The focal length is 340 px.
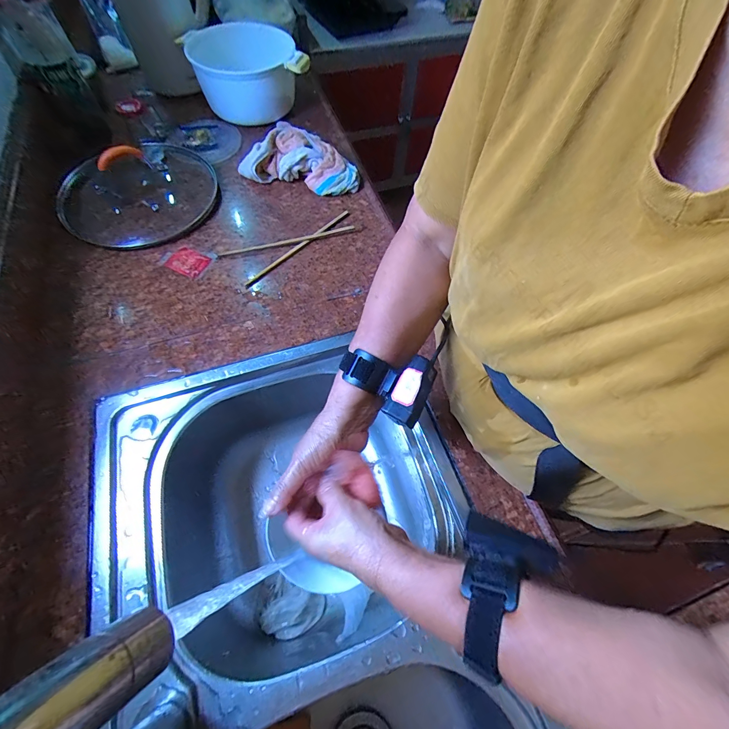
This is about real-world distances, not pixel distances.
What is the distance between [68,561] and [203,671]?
0.619 ft

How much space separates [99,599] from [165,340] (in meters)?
0.313

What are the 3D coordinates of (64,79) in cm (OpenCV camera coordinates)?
(-54.5, -51.7, 62.1)

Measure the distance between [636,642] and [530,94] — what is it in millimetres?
291

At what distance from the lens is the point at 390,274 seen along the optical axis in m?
0.340

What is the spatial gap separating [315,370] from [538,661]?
1.273 feet

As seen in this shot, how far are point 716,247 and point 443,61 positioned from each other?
5.696 feet

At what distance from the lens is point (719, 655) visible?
0.544 ft

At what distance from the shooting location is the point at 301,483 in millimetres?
339

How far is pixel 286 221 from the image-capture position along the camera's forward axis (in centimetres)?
61.6

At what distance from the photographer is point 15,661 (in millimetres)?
317

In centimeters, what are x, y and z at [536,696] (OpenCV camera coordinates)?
(9.6, 18.4, 19.0)

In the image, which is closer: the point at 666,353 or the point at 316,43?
the point at 666,353

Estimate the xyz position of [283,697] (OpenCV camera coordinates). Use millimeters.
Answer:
(-78, 324, 333)

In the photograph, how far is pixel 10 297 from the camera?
46.1 centimetres

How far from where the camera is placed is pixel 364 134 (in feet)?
4.365

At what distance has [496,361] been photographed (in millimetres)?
259

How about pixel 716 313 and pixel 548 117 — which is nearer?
pixel 716 313

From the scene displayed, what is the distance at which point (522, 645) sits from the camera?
0.200 meters

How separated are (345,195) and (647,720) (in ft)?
2.337

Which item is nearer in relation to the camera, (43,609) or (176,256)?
(43,609)

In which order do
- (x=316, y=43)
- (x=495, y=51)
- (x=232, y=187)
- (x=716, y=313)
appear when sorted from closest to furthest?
(x=716, y=313) → (x=495, y=51) → (x=232, y=187) → (x=316, y=43)

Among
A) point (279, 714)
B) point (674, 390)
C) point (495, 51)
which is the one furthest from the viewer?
point (279, 714)
